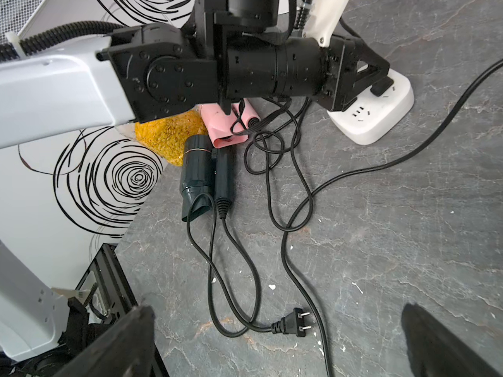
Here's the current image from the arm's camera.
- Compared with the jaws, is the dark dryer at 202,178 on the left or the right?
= left
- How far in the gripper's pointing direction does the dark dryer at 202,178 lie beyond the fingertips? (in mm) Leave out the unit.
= 358
